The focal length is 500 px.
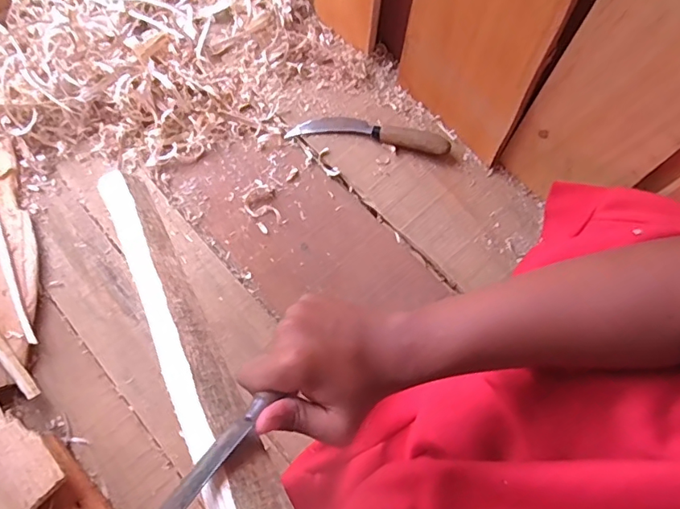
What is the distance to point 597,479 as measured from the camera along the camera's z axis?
37.9 cm

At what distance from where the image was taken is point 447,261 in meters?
0.594

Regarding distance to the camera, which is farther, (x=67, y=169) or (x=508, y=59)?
(x=67, y=169)

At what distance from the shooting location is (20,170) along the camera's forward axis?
2.028 feet

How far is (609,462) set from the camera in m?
0.377

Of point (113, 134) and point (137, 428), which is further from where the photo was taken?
point (113, 134)

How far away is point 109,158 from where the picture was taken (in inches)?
24.74

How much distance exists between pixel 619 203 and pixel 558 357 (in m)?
0.180

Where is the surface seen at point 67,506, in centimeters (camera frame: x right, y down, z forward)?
(-26.0, 24.0, 47.4)

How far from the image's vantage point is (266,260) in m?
0.600

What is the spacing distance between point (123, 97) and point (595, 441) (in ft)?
2.065

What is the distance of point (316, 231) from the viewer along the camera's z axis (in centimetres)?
61.2

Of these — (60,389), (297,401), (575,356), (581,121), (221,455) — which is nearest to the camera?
(221,455)

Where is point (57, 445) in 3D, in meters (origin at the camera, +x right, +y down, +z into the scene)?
(-0.281, 0.190, 0.494)

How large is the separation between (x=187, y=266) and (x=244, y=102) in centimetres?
23.9

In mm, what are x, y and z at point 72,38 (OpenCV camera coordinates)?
(-353, -285, 642)

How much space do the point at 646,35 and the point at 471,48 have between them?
181 mm

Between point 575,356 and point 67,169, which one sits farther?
point 67,169

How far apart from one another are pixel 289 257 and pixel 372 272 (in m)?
0.102

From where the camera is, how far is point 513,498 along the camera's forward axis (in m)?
0.402

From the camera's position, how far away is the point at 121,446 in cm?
52.7

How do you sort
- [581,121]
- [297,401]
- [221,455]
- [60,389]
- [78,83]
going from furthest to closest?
[78,83] > [60,389] > [581,121] > [297,401] > [221,455]

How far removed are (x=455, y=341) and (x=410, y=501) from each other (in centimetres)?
16.2
